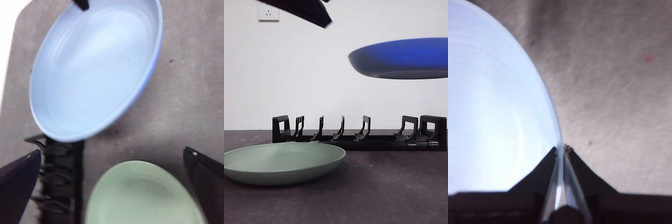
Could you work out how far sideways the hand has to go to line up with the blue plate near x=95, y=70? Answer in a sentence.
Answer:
The lateral move that lines the hand up with the blue plate near x=95, y=70 is 0.023 m left.
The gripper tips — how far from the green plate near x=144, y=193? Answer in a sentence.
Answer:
Distance from the claw tips to the green plate near x=144, y=193 is estimated at 0.231 m.
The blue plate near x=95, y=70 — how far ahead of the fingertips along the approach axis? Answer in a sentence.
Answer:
In the gripper's forward direction, the gap from the tips to the blue plate near x=95, y=70 measures 0.175 m.
